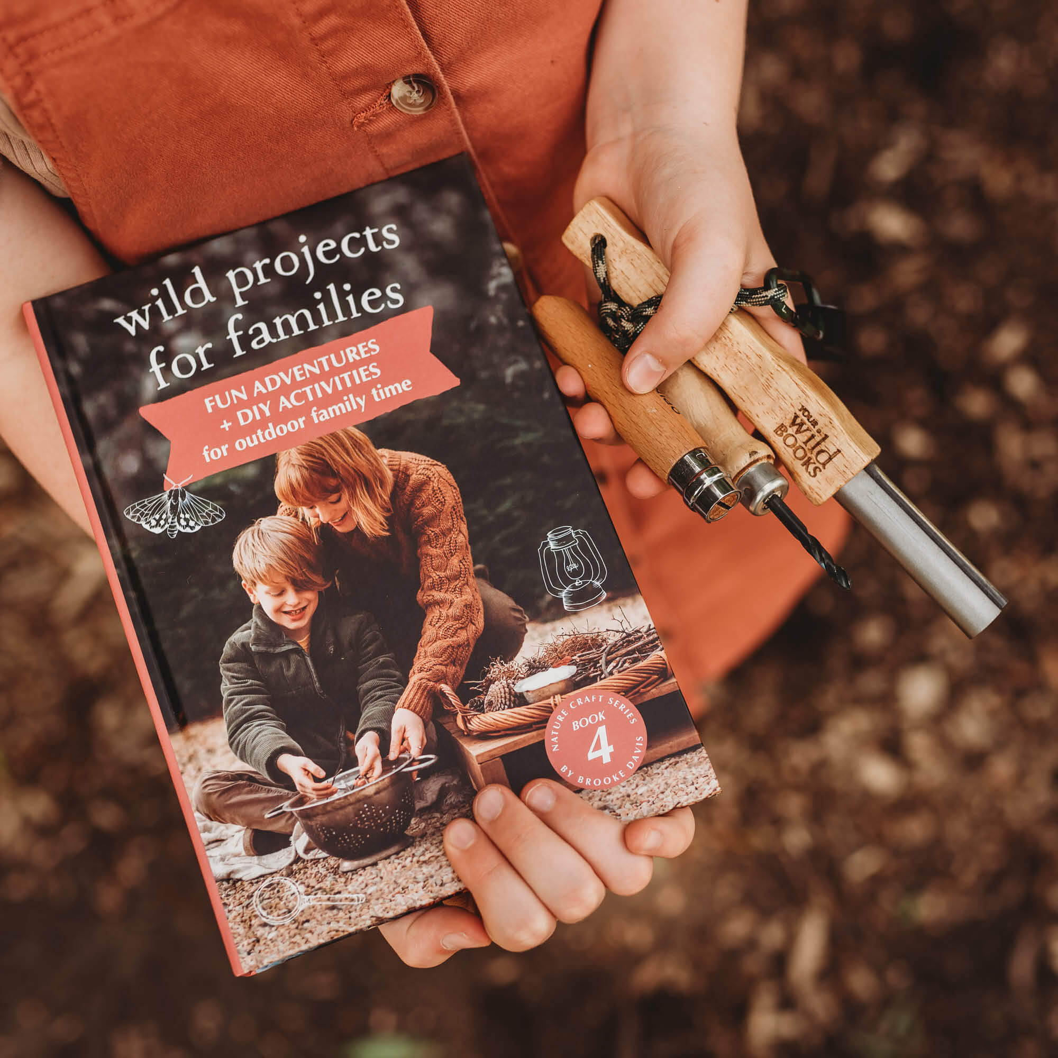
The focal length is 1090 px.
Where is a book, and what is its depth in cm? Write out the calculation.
Pixel: (380, 593)
Edge pixels: (253, 225), (456, 892)
Size in pixels = √((456 − 253)² + (892 − 225)²) = 697 px
Actual size ≈ 20.9 cm
Depth = focal length × actual size ÷ size in pixels = 1090 × 20.9 ÷ 697 = 32.7 cm
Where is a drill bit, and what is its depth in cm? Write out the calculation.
Pixel: (808, 541)
Edge pixels: (770, 498), (849, 587)
Size in pixels = √((849 − 770)² + (587 − 498)²) = 119 px
Actual size ≈ 3.6 cm
Depth = focal length × actual size ÷ size in pixels = 1090 × 3.6 ÷ 119 = 33.0 cm
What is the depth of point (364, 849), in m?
0.315
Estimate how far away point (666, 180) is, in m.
0.359
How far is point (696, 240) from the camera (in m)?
0.338
